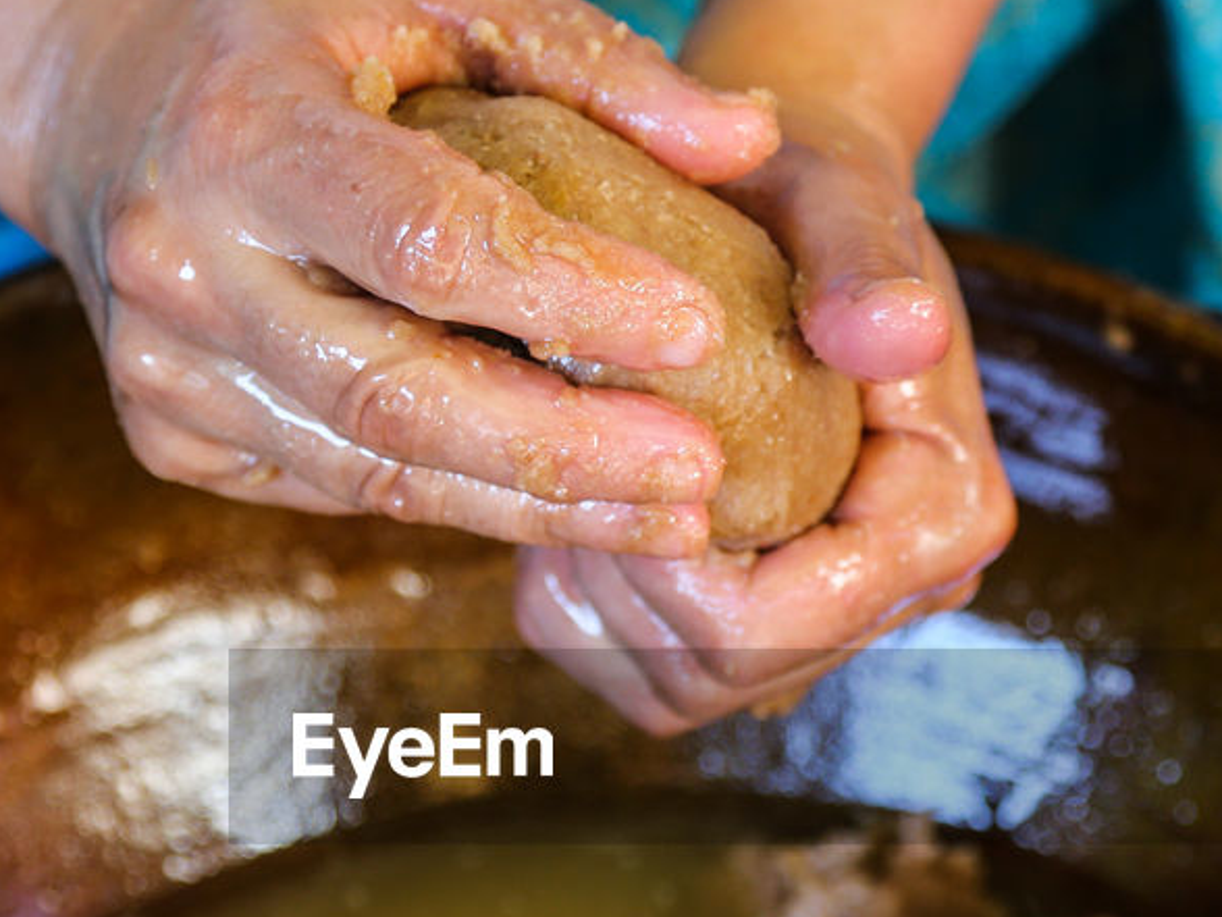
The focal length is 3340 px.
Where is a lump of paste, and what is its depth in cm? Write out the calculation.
Location: (724, 254)
Edges: (464, 88), (836, 500)
Size in pixels = sqrt((836 - 464)^2 + (500 - 88)^2) = 555 px
Actual size ≈ 9.5 cm
Distance from the camera = focal length * actual size / size in pixels = 3340 * 9.5 / 555 = 57.2 cm
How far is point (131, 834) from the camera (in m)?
0.734
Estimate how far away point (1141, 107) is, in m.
0.817
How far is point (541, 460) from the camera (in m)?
0.545
